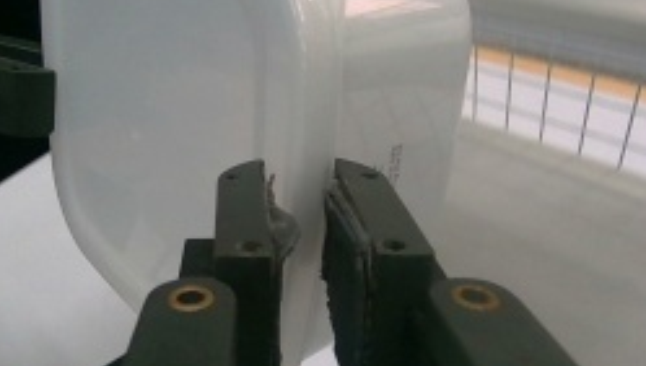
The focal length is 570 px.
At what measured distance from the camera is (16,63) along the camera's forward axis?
191 millimetres

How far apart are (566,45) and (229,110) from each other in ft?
0.359

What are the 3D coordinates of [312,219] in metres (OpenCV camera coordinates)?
(-0.002, 0.007, 0.113)

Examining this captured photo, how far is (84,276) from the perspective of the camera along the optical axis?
39.8 centimetres

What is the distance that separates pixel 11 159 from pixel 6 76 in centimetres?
119.0

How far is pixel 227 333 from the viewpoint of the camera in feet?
0.202

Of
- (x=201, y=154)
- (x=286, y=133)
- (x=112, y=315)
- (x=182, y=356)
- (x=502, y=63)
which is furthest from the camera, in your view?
(x=502, y=63)

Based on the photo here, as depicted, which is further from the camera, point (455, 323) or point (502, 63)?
point (502, 63)

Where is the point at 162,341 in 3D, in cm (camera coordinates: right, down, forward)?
(-1.8, 1.7, 6.0)

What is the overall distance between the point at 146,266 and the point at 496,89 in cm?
36.9

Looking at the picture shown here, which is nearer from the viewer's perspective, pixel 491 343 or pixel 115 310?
pixel 491 343

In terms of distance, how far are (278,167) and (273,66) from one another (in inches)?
0.76

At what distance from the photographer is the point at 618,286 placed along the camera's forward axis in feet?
1.046

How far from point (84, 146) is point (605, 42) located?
0.163 metres

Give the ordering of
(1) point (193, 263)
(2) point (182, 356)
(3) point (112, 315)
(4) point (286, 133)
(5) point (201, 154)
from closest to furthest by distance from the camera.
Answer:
1. (2) point (182, 356)
2. (1) point (193, 263)
3. (4) point (286, 133)
4. (5) point (201, 154)
5. (3) point (112, 315)

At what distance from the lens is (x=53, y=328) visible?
1.205 ft

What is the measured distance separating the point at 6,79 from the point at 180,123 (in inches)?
3.01

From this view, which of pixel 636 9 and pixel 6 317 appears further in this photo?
pixel 6 317

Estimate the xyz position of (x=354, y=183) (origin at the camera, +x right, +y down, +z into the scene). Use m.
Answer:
(0.005, 0.000, 0.099)

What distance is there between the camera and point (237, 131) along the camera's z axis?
0.125 meters

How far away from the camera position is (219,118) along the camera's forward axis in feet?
0.429

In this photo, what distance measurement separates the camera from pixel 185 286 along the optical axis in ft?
0.228

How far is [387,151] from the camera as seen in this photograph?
0.155 m
